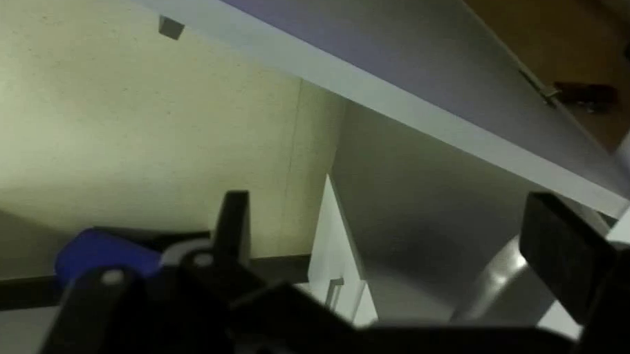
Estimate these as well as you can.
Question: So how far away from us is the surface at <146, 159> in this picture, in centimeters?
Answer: Maybe 151.0 cm.

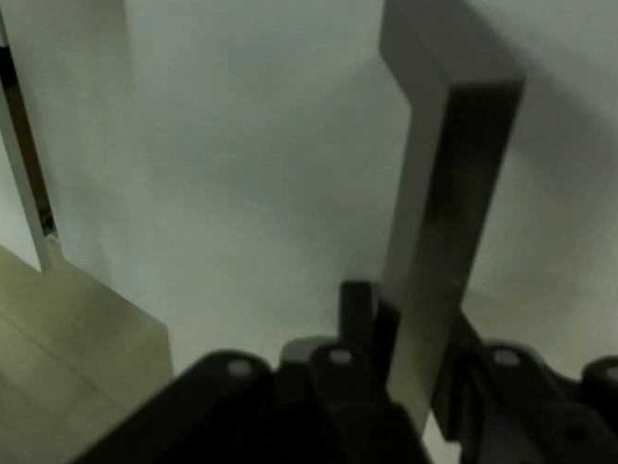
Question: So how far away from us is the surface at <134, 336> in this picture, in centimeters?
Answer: Maybe 109.3 cm.

